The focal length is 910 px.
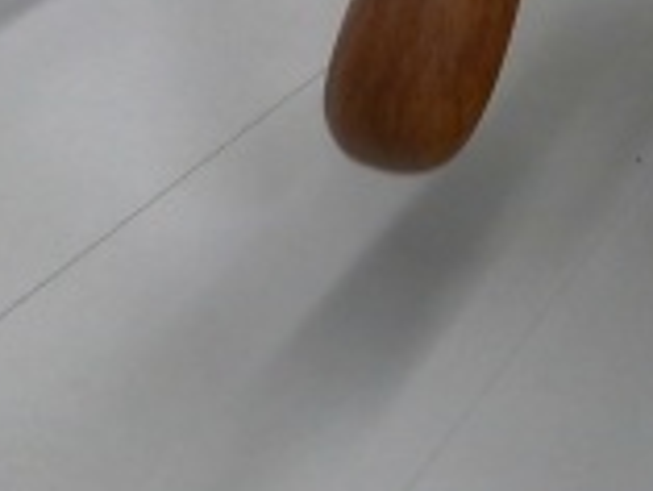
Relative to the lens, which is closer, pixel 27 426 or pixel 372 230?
pixel 27 426

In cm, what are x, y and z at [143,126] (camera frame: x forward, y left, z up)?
(24.0, 4.8, 3.1)

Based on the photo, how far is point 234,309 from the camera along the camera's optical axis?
214 mm

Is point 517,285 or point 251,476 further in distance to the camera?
point 517,285

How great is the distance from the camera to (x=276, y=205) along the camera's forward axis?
0.235 m

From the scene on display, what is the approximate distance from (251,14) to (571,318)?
0.128m

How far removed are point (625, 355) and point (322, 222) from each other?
0.087 metres

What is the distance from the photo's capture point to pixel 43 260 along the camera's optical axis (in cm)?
20.9

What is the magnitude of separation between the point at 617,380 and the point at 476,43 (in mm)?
106

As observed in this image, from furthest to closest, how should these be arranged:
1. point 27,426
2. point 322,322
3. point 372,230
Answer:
1. point 372,230
2. point 322,322
3. point 27,426

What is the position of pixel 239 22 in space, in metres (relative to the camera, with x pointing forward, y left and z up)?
(0.271, 0.026, 0.065)

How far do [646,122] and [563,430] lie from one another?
12.1 centimetres

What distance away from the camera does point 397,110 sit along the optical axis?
0.170m

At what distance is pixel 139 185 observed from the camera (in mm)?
228

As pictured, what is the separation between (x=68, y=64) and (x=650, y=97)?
0.184 metres

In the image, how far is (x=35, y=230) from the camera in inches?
8.39

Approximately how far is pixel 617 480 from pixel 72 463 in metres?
0.127

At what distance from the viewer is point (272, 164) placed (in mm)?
244

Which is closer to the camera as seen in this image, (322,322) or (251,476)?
(251,476)

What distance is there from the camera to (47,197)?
0.219m

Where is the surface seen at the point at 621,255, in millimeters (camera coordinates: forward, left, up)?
(257, -83, -3)

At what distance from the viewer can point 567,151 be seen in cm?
27.6

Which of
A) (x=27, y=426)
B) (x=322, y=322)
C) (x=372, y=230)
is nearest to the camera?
(x=27, y=426)
